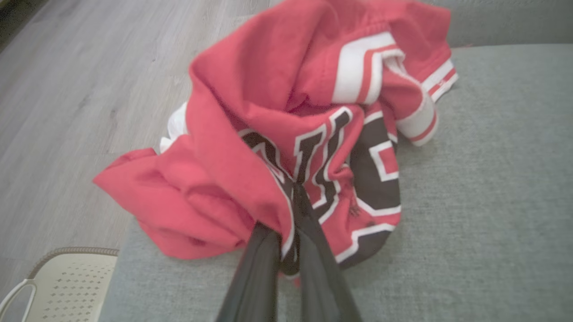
<question>Work out how much farther the pale wood floor at pixel (80, 67) lies from the camera than the grey woven-fabric cushion at pixel (492, 179) does. (in meters)</question>
<answer>0.764 meters.</answer>
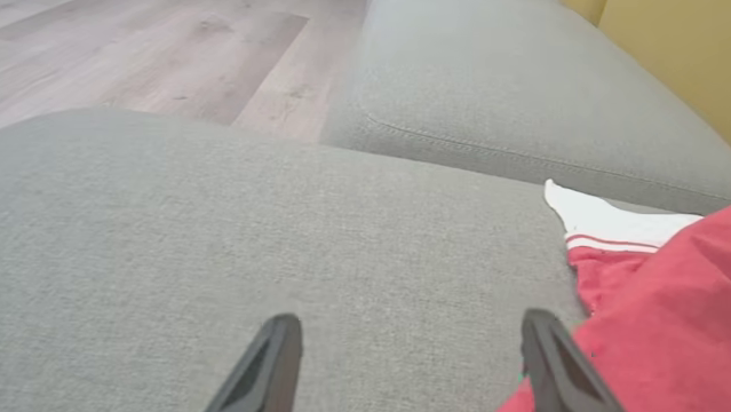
<question>Work out how much farther pixel (564, 62) lies from the camera than pixel (66, 374) does. (in meters)</question>
<answer>0.643 meters.</answer>
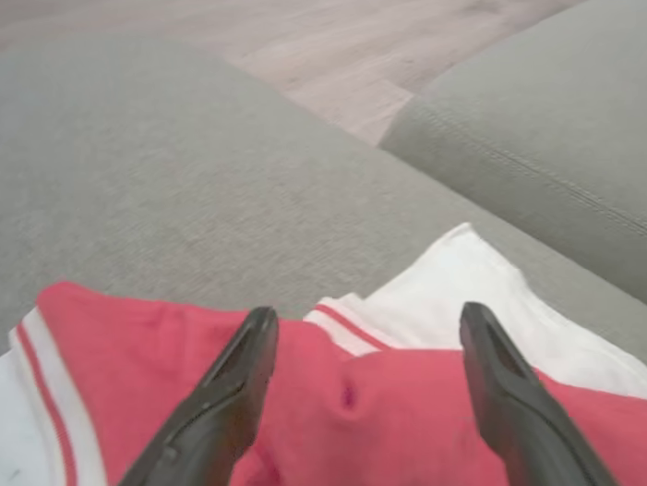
<question>Work out how much farther pixel (290, 23) lies from the camera than pixel (50, 438) does. (in meters)</question>
<answer>1.273 meters.</answer>
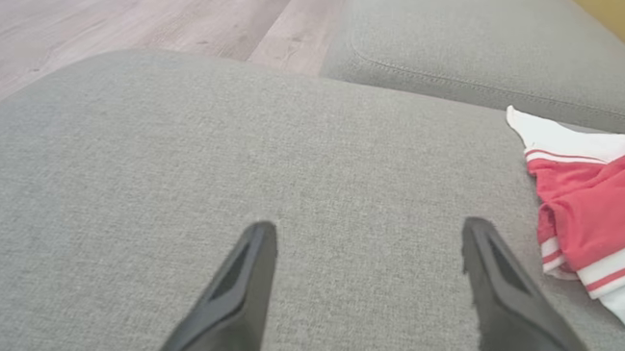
<question>Work out how much farther pixel (100, 179) lies from the camera than pixel (152, 321) does. (in meters)</question>
<answer>0.077 meters.</answer>
